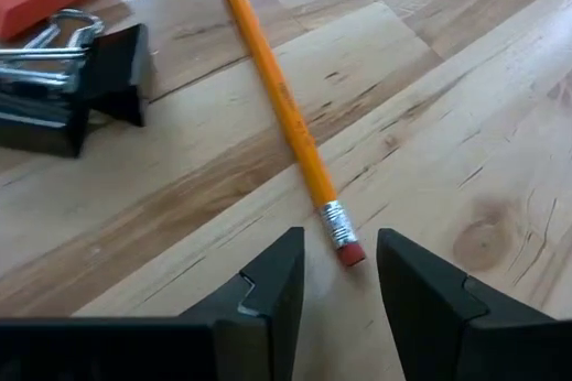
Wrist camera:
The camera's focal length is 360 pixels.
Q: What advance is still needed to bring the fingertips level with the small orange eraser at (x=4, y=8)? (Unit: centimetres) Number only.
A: 1.8
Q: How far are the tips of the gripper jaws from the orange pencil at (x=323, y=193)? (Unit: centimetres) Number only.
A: 1.9
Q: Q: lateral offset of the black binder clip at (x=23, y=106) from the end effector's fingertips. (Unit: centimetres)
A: 8.7 left
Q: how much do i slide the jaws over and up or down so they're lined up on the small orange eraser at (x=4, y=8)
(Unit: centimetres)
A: 10.0 left and 6.9 up
